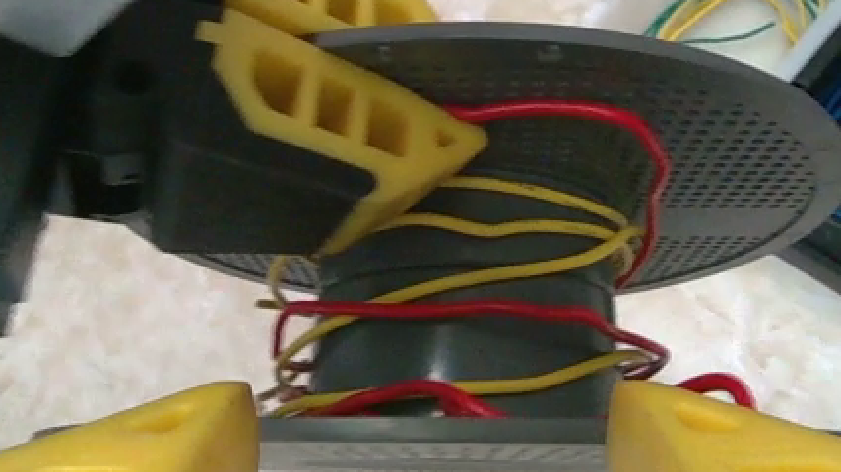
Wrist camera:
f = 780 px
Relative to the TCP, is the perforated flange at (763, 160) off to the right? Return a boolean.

True

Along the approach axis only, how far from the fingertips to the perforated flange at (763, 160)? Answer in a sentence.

Counting only the direction the gripper points, the perforated flange at (763, 160) is ahead of the jaw tips by 8.8 cm.

